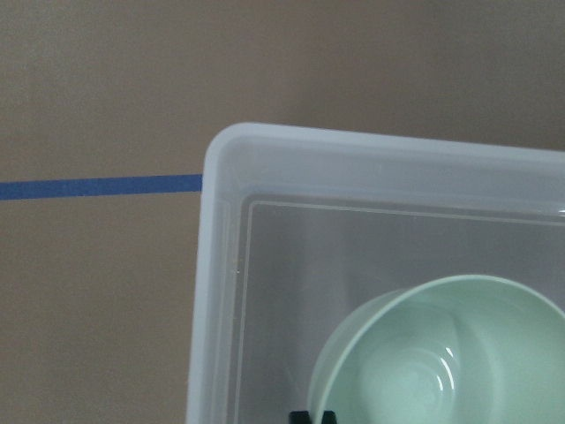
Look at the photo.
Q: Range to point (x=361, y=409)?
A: 22.3 centimeters
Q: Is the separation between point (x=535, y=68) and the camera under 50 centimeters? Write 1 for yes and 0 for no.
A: 1
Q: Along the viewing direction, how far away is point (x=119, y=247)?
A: 22.9 centimeters
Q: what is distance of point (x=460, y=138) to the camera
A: 25.2 centimeters
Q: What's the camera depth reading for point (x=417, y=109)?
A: 25.0 centimeters
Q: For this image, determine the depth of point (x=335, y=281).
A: 23.7 centimeters
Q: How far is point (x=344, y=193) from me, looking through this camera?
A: 23.8 centimeters
